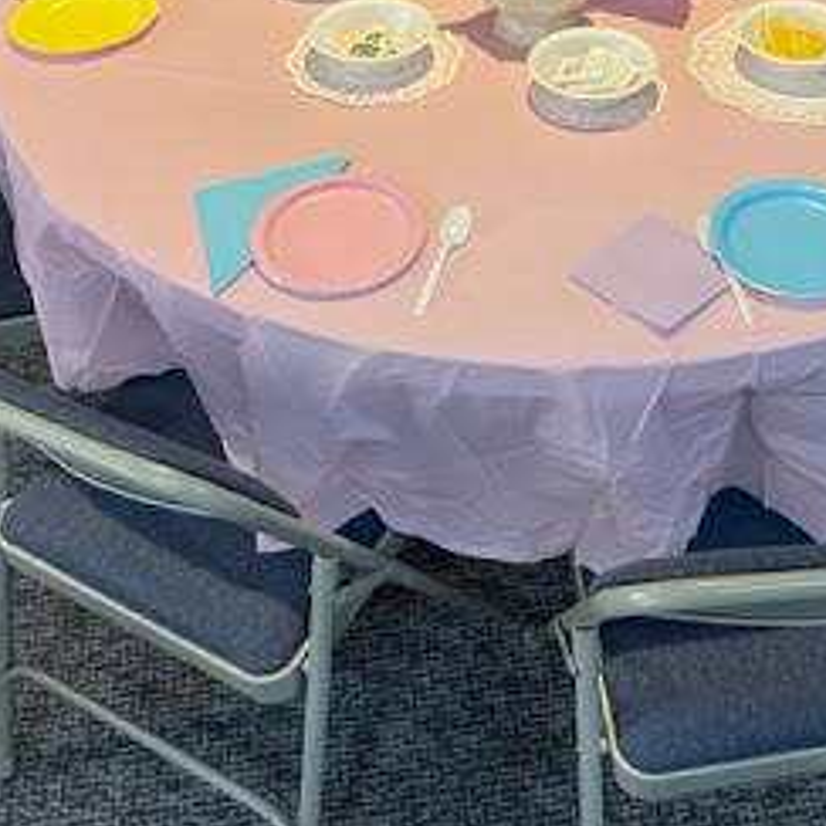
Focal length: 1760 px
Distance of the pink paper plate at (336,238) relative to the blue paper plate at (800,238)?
The distance is about 0.5 m.
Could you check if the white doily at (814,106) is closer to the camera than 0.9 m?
no
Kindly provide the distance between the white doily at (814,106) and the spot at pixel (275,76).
I'd say 0.6 m.
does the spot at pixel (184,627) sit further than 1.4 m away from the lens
yes
